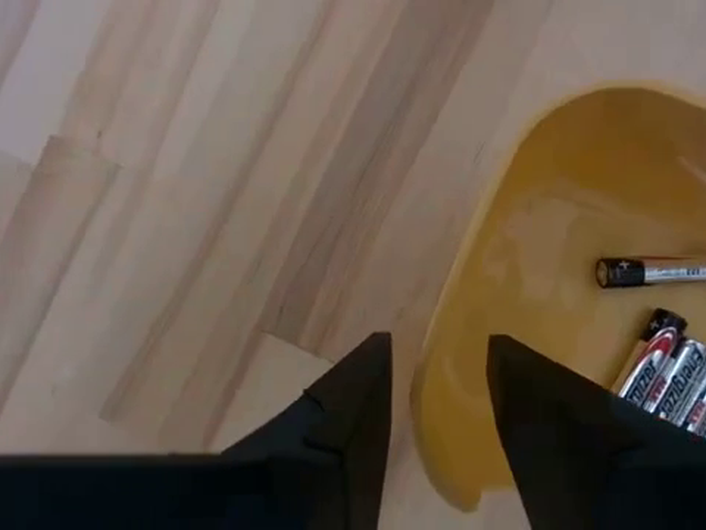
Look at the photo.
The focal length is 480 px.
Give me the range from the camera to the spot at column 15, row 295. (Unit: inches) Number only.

6.8

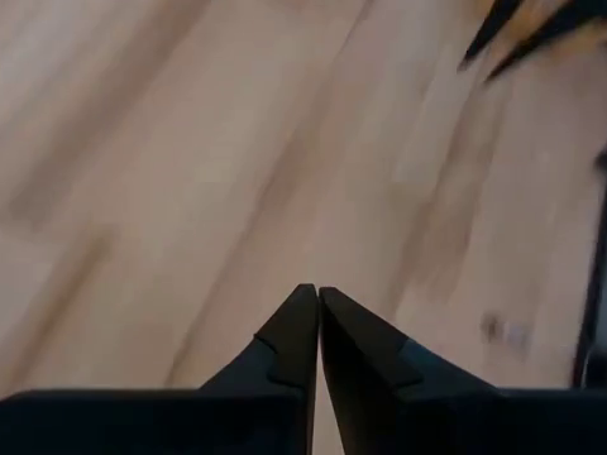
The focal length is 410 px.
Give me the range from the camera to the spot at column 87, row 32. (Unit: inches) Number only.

11.0

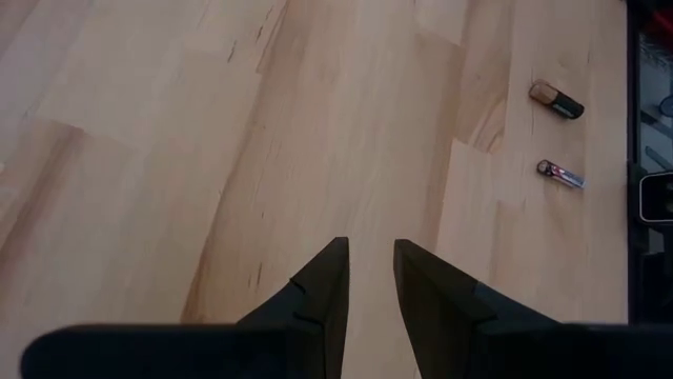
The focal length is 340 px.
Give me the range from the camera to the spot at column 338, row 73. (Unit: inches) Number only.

8.8

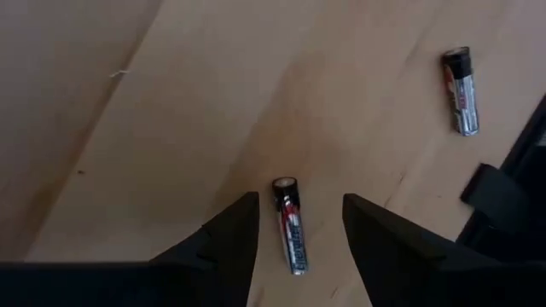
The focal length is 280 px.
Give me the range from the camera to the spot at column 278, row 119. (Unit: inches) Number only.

4.2

